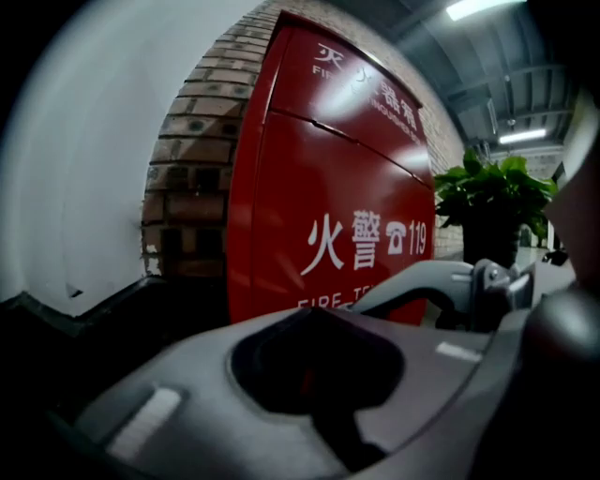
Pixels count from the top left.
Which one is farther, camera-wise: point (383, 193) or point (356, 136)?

point (383, 193)

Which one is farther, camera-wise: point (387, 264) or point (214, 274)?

point (214, 274)

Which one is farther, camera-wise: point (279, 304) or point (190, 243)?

point (190, 243)

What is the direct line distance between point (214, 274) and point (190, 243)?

about 76 mm

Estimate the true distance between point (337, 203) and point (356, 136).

about 82 mm

